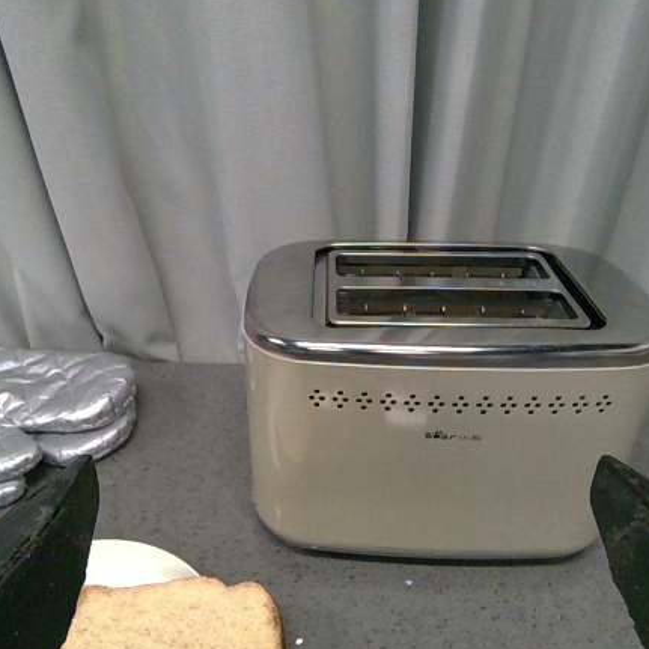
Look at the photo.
Sweeping sideways from the photo's centre, which direction gets you to the beige toaster before you hit the edge, left or right?
Right.
From the camera's view, which way should the gripper move to reach the beige toaster: left or right?
Right.
